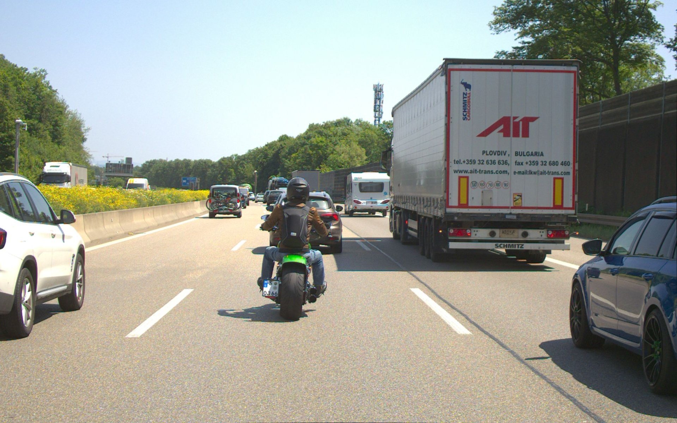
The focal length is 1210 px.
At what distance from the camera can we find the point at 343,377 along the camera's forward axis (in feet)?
33.1

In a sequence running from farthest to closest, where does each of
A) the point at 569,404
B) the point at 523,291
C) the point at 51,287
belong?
the point at 523,291
the point at 51,287
the point at 569,404

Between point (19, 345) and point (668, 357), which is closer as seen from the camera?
point (668, 357)

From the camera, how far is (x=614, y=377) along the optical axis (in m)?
10.0

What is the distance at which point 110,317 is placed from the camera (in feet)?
47.2

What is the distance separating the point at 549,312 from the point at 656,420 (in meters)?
7.41

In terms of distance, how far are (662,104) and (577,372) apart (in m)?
31.7

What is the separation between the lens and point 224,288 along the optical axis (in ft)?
62.2

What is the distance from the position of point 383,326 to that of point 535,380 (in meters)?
3.97

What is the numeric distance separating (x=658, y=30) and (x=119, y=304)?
6755 centimetres

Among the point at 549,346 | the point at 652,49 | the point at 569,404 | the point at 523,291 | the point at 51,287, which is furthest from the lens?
the point at 652,49

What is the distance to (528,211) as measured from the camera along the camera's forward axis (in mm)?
22724

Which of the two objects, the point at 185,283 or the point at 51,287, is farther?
the point at 185,283

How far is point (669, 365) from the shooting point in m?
8.77

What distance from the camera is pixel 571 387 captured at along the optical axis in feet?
31.3

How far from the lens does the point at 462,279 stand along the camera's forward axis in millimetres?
21957

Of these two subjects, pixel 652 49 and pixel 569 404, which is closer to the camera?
pixel 569 404

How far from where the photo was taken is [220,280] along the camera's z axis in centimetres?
2046

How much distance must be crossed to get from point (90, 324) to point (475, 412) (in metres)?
6.52

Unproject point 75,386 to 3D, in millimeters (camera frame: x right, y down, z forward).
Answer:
(-2039, 1393, 9452)

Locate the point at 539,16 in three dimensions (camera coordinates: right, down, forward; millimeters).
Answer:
(12850, -11975, 76492)

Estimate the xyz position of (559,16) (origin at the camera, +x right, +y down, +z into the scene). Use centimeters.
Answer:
(1362, -1158, 7385)

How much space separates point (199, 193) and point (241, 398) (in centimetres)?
6627
